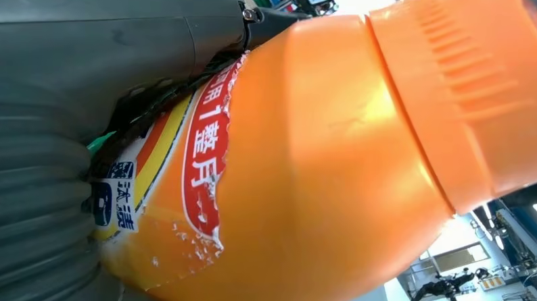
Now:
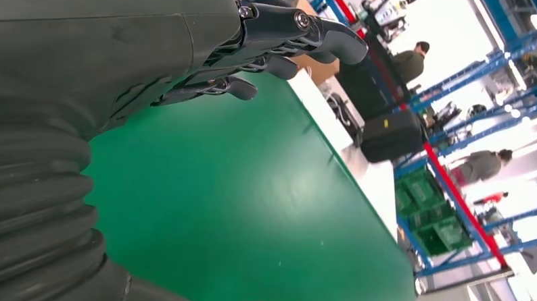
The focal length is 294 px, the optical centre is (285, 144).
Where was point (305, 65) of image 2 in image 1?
hidden
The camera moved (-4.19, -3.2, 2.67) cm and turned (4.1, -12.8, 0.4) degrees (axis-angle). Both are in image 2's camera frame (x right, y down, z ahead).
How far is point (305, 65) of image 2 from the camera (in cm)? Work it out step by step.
Match in image 1: hidden, so can't triangulate
Depth by eye ~ 84.4 cm
